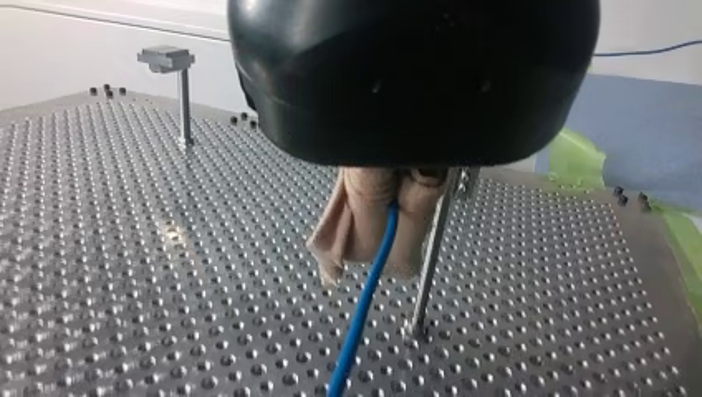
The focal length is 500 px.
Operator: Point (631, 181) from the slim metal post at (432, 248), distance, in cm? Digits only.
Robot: 52.8
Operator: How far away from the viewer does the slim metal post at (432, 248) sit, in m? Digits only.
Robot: 0.317
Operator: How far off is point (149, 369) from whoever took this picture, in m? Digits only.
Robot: 0.289
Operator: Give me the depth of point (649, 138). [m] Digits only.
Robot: 0.834
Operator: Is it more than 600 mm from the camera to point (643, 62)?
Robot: yes
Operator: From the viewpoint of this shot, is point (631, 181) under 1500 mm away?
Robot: yes
